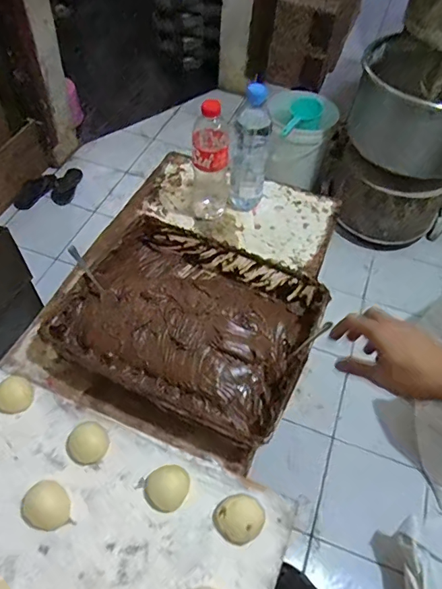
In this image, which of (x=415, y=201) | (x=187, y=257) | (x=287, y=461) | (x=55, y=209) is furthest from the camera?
(x=55, y=209)

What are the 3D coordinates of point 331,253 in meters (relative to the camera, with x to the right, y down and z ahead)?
(0.220, -0.082, 0.898)

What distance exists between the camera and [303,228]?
2.917 ft

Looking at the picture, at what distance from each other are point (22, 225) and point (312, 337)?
1.896m

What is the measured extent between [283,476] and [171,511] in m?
0.150

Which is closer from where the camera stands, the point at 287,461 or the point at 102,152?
the point at 287,461

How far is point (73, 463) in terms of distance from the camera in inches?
22.89

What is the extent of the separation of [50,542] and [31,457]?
10.7 centimetres

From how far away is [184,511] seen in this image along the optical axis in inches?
22.00

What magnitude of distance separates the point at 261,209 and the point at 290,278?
236mm

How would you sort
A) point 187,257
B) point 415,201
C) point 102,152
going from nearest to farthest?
point 187,257 < point 415,201 < point 102,152

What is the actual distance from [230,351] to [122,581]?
0.311 meters

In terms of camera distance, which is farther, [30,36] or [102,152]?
[102,152]

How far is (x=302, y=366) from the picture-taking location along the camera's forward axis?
631 mm

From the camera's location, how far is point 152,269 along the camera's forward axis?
811 millimetres

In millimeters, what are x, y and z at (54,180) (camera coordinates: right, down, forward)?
(-814, -556, 2211)

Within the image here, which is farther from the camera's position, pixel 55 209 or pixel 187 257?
pixel 55 209

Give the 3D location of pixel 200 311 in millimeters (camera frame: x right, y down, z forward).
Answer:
(-32, 27, 702)

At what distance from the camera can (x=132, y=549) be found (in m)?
0.530

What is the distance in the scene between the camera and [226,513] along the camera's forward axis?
55.3 cm

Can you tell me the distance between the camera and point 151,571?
51.9cm

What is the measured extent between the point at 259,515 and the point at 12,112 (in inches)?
85.08

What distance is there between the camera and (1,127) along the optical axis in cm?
210.2
